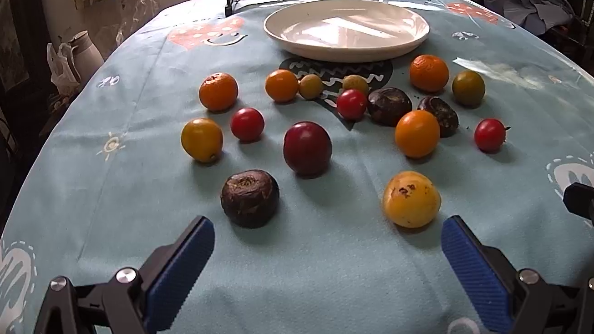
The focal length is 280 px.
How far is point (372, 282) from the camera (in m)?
0.141
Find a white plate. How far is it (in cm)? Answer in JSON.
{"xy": [335, 30], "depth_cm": 43.9}
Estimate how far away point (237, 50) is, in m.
0.406
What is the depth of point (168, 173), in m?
0.220
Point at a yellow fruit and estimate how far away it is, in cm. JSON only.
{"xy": [411, 199], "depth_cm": 16.0}
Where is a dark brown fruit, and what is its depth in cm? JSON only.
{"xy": [249, 197], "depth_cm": 17.7}
